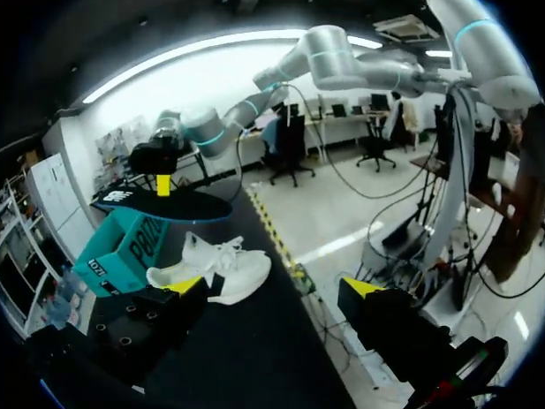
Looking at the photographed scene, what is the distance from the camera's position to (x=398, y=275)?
849 mm

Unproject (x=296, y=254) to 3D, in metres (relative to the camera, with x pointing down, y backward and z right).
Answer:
(0.408, -1.467, 0.193)

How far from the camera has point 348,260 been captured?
129.8cm

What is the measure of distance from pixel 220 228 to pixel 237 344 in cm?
42.1

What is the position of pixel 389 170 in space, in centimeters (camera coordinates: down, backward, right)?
(-53.3, -247.2, 183.3)

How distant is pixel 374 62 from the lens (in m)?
0.34

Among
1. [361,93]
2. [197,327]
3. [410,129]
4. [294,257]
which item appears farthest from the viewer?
[361,93]

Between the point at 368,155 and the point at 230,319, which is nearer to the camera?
the point at 230,319

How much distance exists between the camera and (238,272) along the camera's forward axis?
378 millimetres

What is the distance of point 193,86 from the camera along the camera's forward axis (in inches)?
97.39

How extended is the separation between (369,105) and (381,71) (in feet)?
13.51

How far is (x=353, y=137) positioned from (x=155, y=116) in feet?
13.62

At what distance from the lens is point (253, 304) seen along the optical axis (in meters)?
0.36

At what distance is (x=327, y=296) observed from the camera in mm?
1012

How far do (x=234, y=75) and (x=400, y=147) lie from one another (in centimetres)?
374.9

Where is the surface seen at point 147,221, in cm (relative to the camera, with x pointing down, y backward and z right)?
(5.9, -56.7, -45.2)

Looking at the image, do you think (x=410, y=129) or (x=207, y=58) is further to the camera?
(x=410, y=129)

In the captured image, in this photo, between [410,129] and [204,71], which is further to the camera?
[410,129]

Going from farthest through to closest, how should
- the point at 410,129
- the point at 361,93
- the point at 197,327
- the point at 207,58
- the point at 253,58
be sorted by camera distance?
the point at 361,93 → the point at 410,129 → the point at 253,58 → the point at 207,58 → the point at 197,327

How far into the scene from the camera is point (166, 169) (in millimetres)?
336

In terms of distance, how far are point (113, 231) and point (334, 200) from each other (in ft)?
6.72

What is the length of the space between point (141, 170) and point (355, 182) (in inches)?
97.27

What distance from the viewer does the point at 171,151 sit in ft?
1.08
